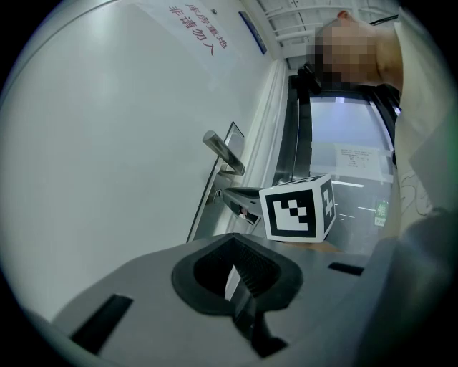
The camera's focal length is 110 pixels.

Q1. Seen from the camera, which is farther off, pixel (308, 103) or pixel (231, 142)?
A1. pixel (308, 103)

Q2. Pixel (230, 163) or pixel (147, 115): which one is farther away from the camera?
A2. pixel (230, 163)

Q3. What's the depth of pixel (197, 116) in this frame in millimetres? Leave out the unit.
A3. 199

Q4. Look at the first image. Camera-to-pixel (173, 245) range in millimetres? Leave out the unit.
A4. 195

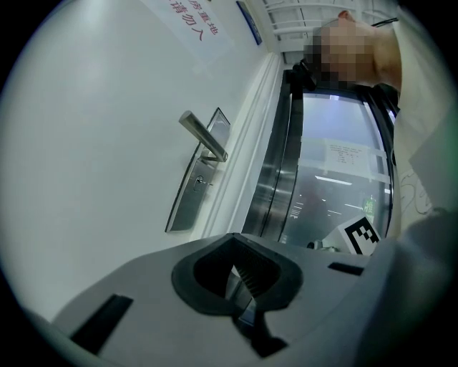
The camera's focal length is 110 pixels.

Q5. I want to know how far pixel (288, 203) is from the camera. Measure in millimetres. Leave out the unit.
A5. 576

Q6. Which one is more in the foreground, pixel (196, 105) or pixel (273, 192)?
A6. pixel (196, 105)

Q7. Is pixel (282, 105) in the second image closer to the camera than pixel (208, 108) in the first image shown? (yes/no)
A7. No

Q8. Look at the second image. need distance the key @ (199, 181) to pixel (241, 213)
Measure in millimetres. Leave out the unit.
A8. 282

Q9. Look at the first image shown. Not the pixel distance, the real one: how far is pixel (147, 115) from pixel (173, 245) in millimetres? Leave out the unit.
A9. 249

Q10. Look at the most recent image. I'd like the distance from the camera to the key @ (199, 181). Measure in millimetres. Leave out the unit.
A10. 255

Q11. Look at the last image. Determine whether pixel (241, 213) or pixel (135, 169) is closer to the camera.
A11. pixel (135, 169)

